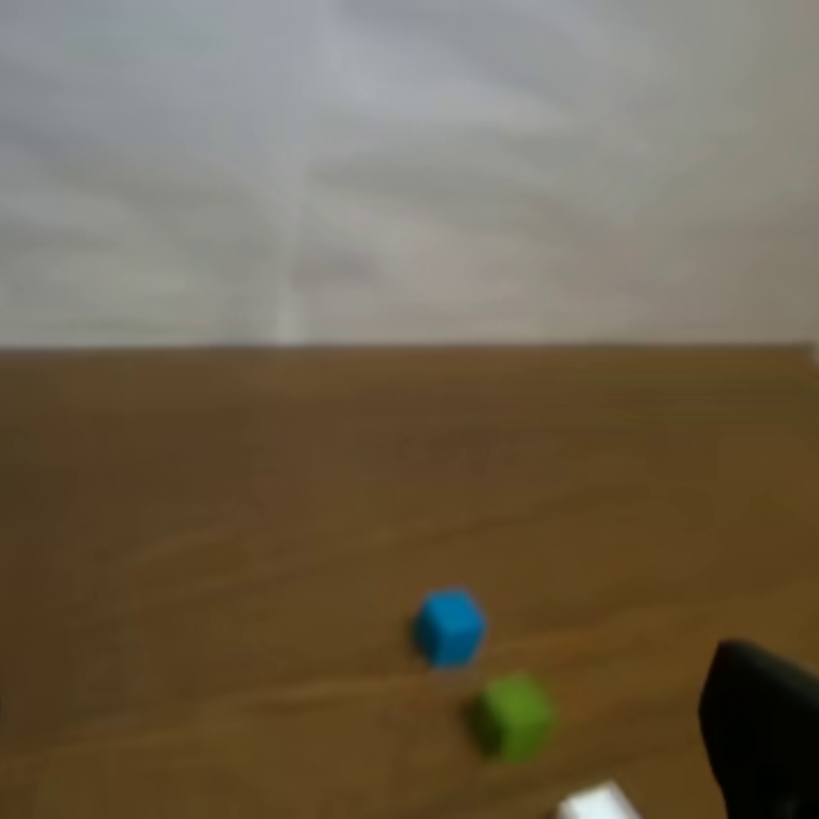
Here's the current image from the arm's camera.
Estimate how far from the lens the green cube at <515, 708> is. Use mm. Answer: About 345mm from the camera.
What's the minimum gripper opening that fits around the green cube at <515, 708>? Use mm. Answer: About 37mm.
